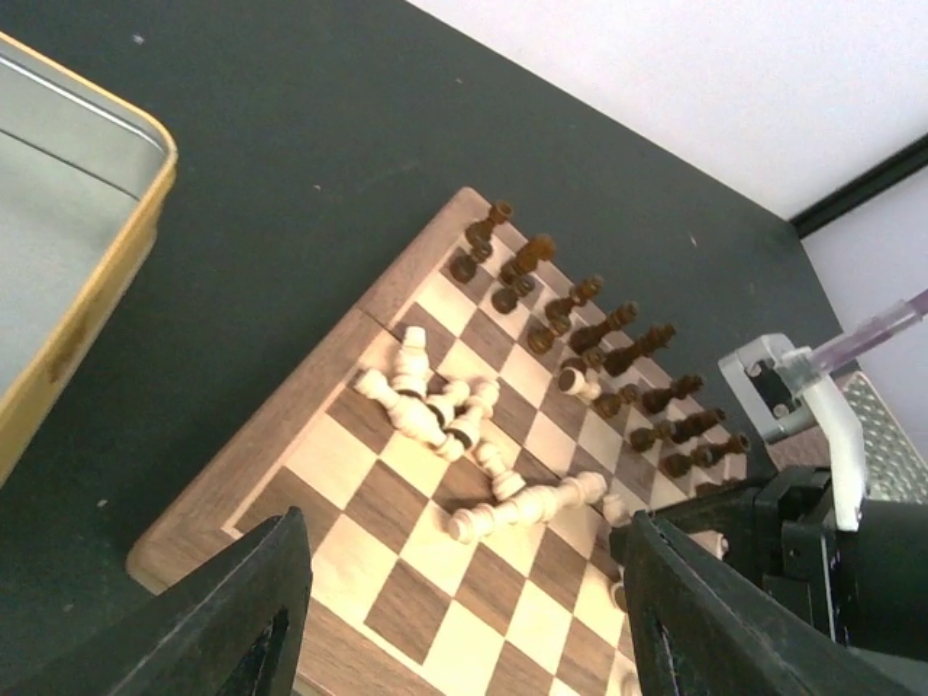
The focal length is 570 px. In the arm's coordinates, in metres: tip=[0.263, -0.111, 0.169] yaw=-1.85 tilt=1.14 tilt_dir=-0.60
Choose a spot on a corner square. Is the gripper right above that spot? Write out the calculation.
Corner square: pixel (408, 612)
Going straight down, the gripper lands at: (222, 645)
Error right in the image: about 0.063 m
Error up in the image: about 0.015 m
Image right, in the arm's axes = (cos(yaw), sin(yaw)) = (cos(-1.85), sin(-1.85)) = (-0.276, -0.961)
Image up, in the arm's axes = (-sin(yaw), cos(yaw)) = (0.961, -0.276)
Move = error right * image right + error up * image up = 0.063 * (-0.276, -0.961) + 0.015 * (0.961, -0.276) = (-0.003, -0.065) m
Target = tip + move = (0.263, -0.111) + (-0.003, -0.065) = (0.260, -0.176) m
Distance to move = sqrt((-0.003)^2 + (-0.065)^2) = 0.065 m
Lined up (within 0.02 m)? 0.065 >= 0.02, so no
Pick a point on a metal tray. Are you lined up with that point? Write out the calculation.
Metal tray: pixel (89, 160)
Going straight down, the gripper lands at: (222, 645)
Error right in the image: about -0.105 m
Error up in the image: about 0.179 m
Image right, in the arm's axes = (cos(yaw), sin(yaw)) = (cos(-1.85), sin(-1.85)) = (-0.276, -0.961)
Image up, in the arm's axes = (-sin(yaw), cos(yaw)) = (0.961, -0.276)
Move = error right * image right + error up * image up = -0.105 * (-0.276, -0.961) + 0.179 * (0.961, -0.276) = (0.201, 0.052) m
Target = tip + move = (0.263, -0.111) + (0.201, 0.052) = (0.464, -0.059) m
Distance to move = sqrt(0.201^2 + 0.052^2) = 0.208 m
Lined up (within 0.02 m)? 0.208 >= 0.02, so no
